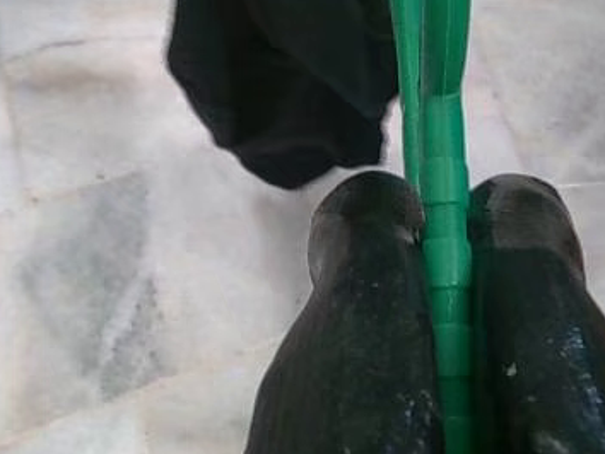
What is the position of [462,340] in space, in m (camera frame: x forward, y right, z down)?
(0.074, 0.018, 0.012)

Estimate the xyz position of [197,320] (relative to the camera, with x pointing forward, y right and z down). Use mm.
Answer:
(790, -114, 103)

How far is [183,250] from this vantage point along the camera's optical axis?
2.664 ft

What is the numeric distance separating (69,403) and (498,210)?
750mm

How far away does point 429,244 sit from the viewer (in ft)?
0.268

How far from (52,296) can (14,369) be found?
0.275 feet

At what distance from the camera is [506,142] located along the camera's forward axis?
0.849m

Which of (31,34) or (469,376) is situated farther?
(31,34)

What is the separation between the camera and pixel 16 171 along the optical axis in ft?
2.770

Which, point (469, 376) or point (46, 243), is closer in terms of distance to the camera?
point (469, 376)

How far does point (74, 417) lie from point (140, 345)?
3.76 inches

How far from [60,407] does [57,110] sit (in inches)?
13.84

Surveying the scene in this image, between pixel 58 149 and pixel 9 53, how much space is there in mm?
152

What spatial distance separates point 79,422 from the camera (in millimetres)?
754

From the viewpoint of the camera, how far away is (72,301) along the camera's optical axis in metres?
0.795

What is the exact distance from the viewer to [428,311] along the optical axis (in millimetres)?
69

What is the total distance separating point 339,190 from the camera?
0.294 ft

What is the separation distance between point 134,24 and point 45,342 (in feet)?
1.338

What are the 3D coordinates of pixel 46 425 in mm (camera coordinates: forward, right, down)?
(755, -261, 205)

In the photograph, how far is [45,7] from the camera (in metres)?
0.911
